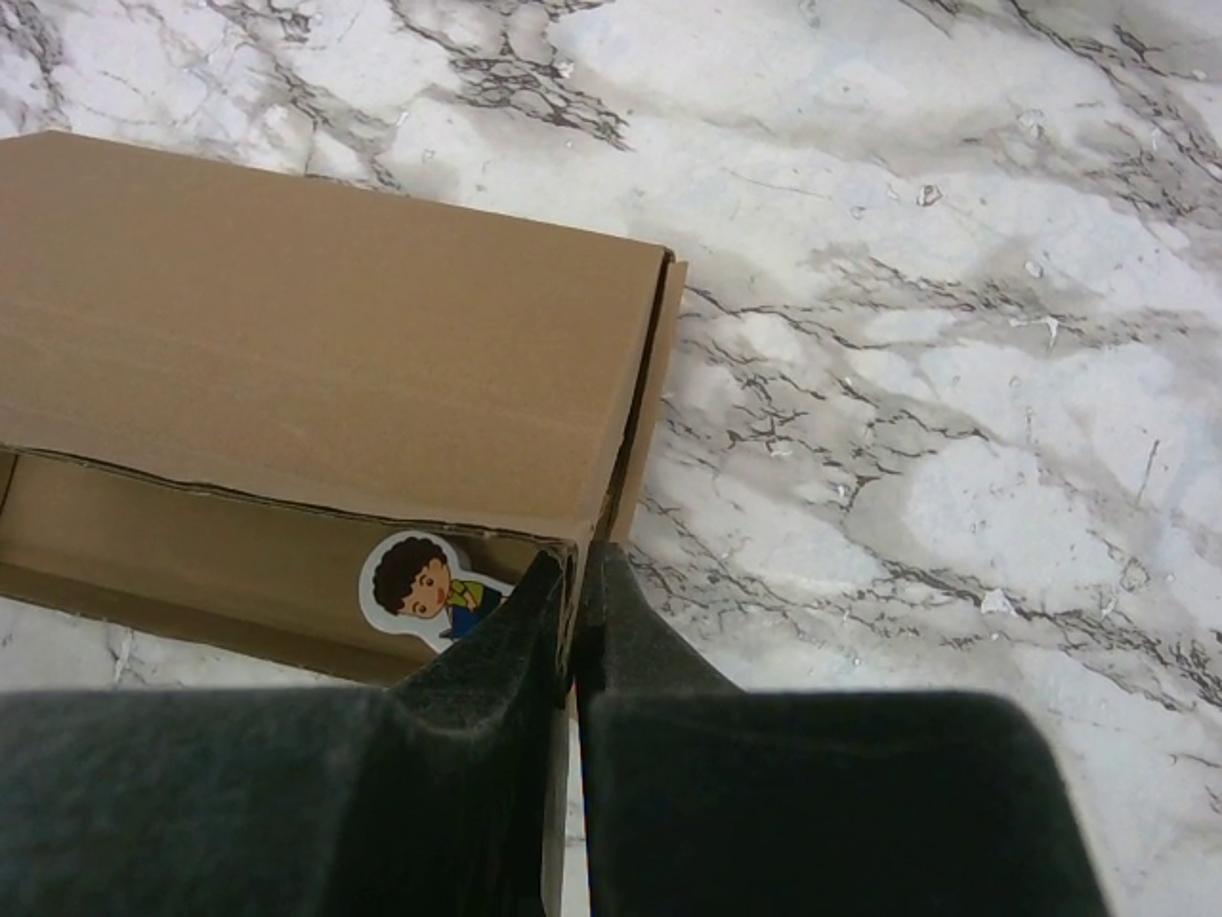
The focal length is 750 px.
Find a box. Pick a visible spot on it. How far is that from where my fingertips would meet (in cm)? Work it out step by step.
Where the fingertips would meet: at (580, 554), depth ≈ 14.9 cm
Box: at (264, 371), depth ≈ 16.3 cm
Forward = object depth - fingertip depth = 16.3 - 14.9 = 1.4 cm
Right of the fingertips ≈ -6.9 cm
Down from the fingertips ≈ -3.8 cm
Distance = √(forward² + right² + down²) = √(1.4² + (-6.9)² + (-3.8)²) = 8.0 cm
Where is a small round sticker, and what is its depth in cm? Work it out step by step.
Location: (417, 591)
Opposite edges: (396, 633), (456, 551)
Span in the image = √((456 - 396)² + (633 - 551)²) = 102 px
Physical span ≈ 2.8 cm
Depth = focal length · physical span / span in the image = 750 · 2.8 / 102 = 20.6 cm
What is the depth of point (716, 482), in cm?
23.4
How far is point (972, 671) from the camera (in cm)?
22.2
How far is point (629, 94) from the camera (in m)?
0.258
